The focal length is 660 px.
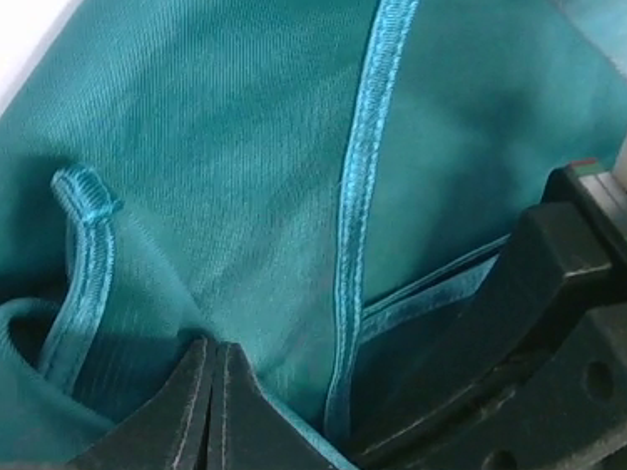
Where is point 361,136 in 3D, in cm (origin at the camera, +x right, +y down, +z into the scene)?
(1.1, -2.3, 15.7)

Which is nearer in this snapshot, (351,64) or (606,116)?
(351,64)

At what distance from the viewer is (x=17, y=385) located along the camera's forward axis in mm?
108

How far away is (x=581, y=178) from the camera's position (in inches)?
5.84

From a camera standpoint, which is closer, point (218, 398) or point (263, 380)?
point (218, 398)

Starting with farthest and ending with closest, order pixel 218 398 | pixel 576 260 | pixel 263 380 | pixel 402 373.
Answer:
pixel 402 373 → pixel 263 380 → pixel 576 260 → pixel 218 398

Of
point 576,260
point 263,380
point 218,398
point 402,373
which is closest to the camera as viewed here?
point 218,398

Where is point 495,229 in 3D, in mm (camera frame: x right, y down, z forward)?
(54, -1, 201)

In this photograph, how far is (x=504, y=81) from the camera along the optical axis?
18.1cm

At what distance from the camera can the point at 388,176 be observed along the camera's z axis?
6.62 inches

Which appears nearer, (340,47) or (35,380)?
(35,380)

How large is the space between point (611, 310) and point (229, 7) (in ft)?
0.297

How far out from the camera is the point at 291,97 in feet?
0.461

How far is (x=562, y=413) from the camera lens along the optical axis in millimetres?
131

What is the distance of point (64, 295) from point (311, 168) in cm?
6.2

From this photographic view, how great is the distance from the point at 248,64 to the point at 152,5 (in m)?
0.024

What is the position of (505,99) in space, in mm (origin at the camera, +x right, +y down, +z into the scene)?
(51, -36, 184)

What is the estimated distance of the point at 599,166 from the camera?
0.499 ft

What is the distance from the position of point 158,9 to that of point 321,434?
12.6 centimetres

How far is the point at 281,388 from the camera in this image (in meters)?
0.174

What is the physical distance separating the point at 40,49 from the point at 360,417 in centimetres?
13.6

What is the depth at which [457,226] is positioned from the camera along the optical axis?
191 mm

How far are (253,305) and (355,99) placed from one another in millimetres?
53
